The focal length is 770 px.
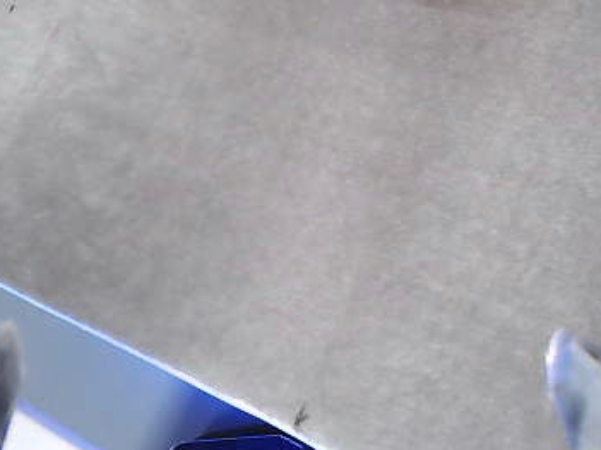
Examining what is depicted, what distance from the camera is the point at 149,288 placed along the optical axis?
38.3 centimetres

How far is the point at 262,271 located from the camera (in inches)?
14.38

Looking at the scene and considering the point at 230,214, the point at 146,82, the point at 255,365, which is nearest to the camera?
the point at 255,365

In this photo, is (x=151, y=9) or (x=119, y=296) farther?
(x=151, y=9)

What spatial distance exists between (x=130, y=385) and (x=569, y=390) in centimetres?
118.7

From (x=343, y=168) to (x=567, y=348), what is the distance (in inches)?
9.58

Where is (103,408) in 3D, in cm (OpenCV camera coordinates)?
(-31.8, 29.6, 125.3)

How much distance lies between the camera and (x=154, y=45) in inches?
16.88

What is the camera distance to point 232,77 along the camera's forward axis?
40.3 centimetres

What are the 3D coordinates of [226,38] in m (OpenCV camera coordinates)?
(-0.040, -0.101, 0.413)

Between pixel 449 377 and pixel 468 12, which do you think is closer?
pixel 449 377

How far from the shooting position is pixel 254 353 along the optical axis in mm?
354

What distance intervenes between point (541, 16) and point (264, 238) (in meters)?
0.166

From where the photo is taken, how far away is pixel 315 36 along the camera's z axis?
0.394 m

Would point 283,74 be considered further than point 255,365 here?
Yes

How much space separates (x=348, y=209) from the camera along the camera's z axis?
360mm

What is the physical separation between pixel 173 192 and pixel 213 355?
88 mm

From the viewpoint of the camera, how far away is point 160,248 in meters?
0.387

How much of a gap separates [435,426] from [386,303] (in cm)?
5.6

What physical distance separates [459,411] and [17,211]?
0.259 metres

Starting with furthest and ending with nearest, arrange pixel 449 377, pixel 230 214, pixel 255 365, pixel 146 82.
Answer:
pixel 146 82
pixel 230 214
pixel 255 365
pixel 449 377

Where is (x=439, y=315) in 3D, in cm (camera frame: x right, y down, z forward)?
(5.9, 3.9, 33.1)

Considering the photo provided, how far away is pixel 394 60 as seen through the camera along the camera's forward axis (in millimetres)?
376
